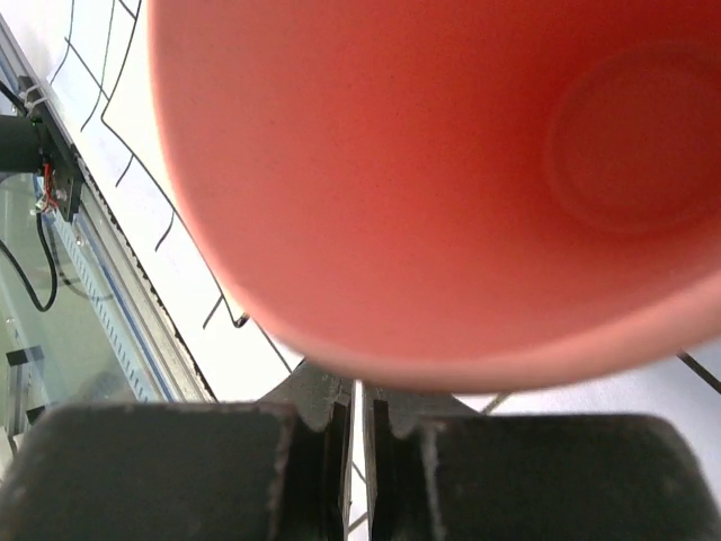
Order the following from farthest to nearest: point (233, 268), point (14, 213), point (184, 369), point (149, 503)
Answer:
point (14, 213) > point (184, 369) > point (233, 268) > point (149, 503)

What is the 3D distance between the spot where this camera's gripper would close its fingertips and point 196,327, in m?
0.233

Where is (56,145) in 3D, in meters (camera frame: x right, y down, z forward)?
(-0.334, -0.135, 0.473)

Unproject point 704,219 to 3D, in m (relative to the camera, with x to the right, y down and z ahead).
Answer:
(0.098, -0.015, 0.126)

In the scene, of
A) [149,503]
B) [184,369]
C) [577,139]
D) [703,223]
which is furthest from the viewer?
[184,369]

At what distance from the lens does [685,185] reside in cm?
12.9

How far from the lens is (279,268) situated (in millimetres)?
69

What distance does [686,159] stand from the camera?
0.128 m

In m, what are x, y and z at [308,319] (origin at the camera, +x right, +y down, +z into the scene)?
(-0.008, 0.007, 0.062)

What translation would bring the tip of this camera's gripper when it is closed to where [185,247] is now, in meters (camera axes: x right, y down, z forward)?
(-0.133, -0.034, 0.180)

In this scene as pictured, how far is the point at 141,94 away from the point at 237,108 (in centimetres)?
32.8

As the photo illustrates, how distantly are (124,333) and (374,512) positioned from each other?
0.448m

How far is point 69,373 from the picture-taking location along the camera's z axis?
609 millimetres

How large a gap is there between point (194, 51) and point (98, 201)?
43.9 centimetres

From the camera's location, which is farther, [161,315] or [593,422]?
[161,315]

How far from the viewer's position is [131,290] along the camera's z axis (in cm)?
41.8

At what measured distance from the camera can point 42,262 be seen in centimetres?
61.9

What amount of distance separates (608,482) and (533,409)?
0.154 m

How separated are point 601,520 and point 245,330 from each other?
28.3cm

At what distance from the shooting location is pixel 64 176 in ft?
1.562

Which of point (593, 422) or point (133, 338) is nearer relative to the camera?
point (593, 422)

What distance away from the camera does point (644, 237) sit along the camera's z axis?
0.438ft

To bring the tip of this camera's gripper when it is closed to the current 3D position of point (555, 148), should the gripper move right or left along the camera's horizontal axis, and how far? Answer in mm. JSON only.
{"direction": "right", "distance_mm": 68}

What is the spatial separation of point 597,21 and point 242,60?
0.366 ft

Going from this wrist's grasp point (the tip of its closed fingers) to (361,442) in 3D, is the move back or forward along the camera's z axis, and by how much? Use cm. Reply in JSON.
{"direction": "back", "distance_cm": 6.0}

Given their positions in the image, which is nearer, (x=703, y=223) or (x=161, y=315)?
(x=703, y=223)

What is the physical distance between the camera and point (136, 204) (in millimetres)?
378
